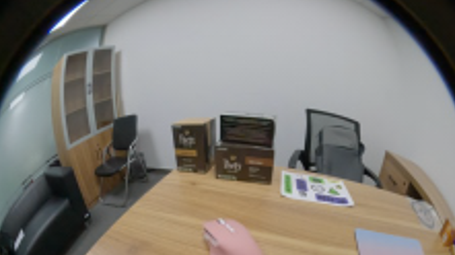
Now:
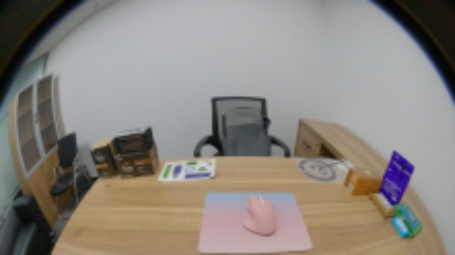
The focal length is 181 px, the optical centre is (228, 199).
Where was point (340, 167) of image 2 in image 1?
[433, 214]
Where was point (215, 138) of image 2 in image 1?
[306, 155]
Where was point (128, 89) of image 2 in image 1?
[206, 81]
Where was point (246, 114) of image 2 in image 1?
[343, 134]
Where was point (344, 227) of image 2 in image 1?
out of view
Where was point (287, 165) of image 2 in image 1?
[403, 204]
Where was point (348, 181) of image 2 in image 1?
[444, 231]
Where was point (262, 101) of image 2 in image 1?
[355, 124]
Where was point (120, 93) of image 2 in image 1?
[196, 83]
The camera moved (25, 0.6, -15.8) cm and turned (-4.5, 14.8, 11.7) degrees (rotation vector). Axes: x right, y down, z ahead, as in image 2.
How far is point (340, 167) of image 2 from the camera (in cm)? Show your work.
In image 1: (433, 214)
Lens distortion: too large to triangulate
Depth ~ 67.7 cm
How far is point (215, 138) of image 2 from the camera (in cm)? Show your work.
In image 1: (306, 155)
Lens distortion: too large to triangulate
Depth ~ 134.7 cm
